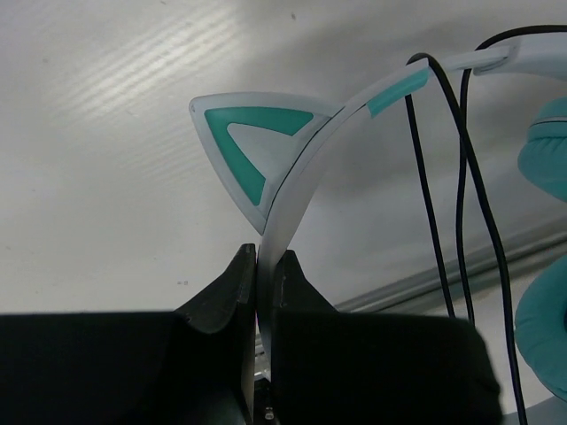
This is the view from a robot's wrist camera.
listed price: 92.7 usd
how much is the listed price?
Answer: 92.7 usd
Order point (x=24, y=279) and point (x=302, y=183) by distance to the camera: which is closest?
Answer: point (x=302, y=183)
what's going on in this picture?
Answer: a dark gripper is holding the curved white band of a cat-ear headset over a pale, shiny surface, with black cords and teal cushions off to the right.
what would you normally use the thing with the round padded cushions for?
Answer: it's normally worn on the head to listen to audio.
